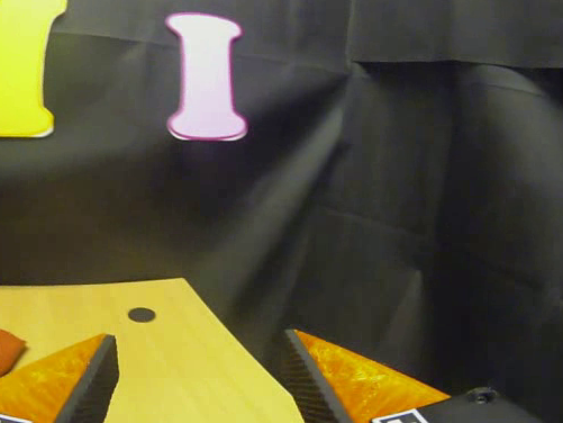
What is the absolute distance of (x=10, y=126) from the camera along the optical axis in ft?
1.54

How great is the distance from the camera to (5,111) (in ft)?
1.49

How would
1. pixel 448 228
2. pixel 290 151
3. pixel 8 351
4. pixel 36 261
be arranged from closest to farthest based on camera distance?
pixel 8 351 → pixel 36 261 → pixel 448 228 → pixel 290 151

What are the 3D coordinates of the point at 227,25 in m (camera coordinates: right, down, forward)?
(-0.097, -0.445, 0.658)

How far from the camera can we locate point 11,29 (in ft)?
1.36

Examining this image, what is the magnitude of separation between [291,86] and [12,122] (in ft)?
1.97

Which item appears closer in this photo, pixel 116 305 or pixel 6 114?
pixel 6 114

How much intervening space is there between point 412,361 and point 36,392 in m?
0.85

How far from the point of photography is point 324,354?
0.415ft

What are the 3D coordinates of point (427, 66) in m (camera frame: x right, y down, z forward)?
(0.340, -0.342, 0.687)

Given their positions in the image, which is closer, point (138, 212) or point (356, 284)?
point (138, 212)

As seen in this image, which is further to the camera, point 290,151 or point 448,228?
point 290,151

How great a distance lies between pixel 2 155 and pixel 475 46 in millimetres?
930

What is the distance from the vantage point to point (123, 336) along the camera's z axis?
528 mm

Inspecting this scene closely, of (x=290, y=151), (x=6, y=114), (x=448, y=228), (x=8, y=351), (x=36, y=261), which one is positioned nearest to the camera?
(x=8, y=351)

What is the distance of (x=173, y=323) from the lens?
608 millimetres

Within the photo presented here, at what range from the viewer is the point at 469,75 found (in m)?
0.61

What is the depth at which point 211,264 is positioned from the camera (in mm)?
840

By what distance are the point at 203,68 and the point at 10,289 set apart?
2.160ft

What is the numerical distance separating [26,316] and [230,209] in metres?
0.51

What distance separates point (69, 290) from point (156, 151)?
376mm

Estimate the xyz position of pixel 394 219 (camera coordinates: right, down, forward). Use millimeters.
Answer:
(267, 26, 809)

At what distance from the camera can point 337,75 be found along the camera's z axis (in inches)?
33.18
